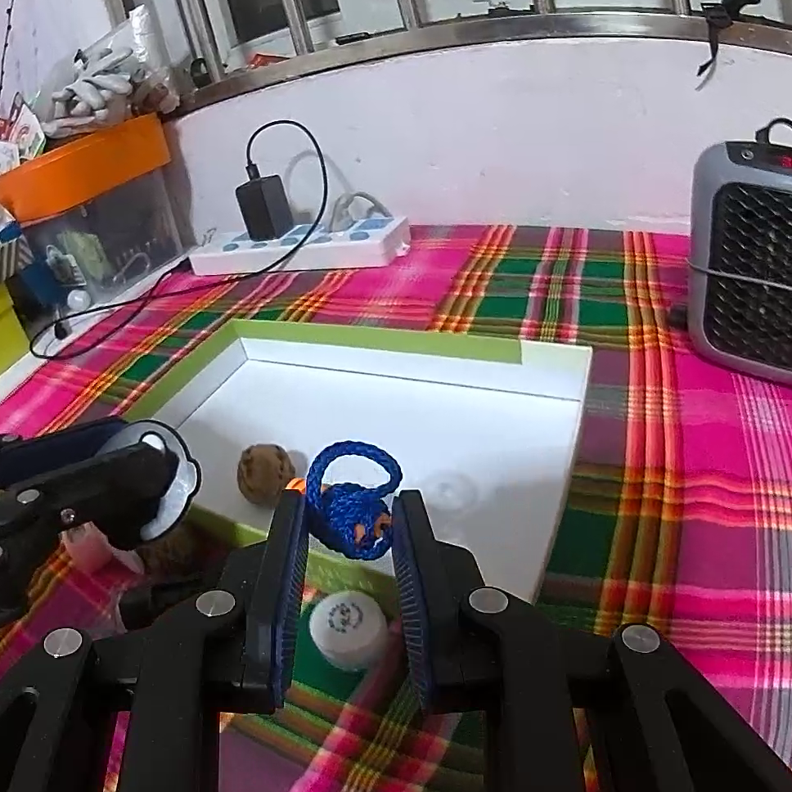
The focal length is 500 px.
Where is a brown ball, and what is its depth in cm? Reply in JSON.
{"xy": [263, 466], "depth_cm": 23.4}
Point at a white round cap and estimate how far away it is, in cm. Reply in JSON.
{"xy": [349, 629], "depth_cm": 16.2}
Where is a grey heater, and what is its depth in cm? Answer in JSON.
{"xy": [763, 300], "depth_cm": 19.7}
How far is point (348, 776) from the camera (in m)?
0.129
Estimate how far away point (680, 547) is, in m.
0.165
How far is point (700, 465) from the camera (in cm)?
19.2
